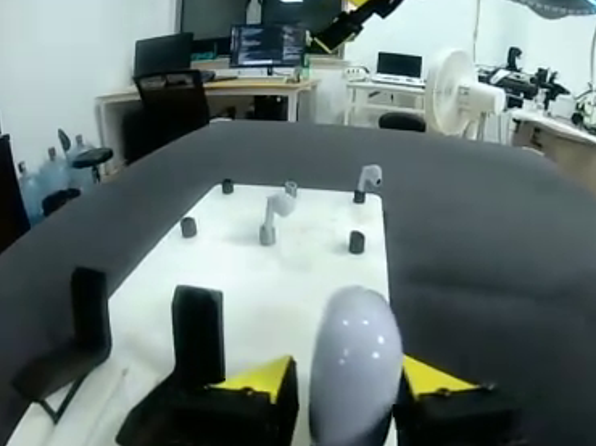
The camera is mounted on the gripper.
The spot at (316, 223) from the pale earbud case located at (353, 355), distance?
7.1 inches
As seen in the photo, which lies farther from the camera: the spot at (244, 89) or the pale earbud case located at (353, 355)?
the spot at (244, 89)
depth of the spot at (99, 176)
82.2 inches
